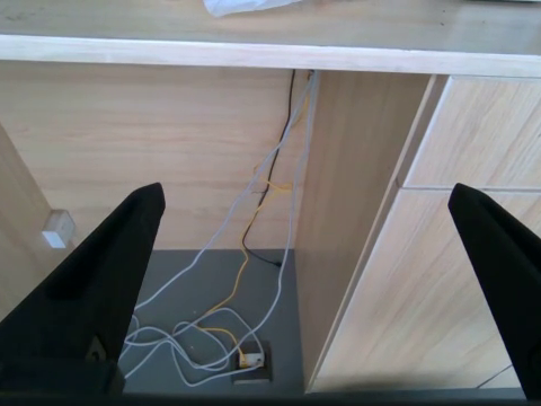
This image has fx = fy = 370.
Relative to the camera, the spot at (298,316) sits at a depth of 1111mm.
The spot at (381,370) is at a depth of 802mm.
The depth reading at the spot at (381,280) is 531mm.
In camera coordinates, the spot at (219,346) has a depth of 1054mm.
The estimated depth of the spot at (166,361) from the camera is 1032mm.
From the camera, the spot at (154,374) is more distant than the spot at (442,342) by 306mm.
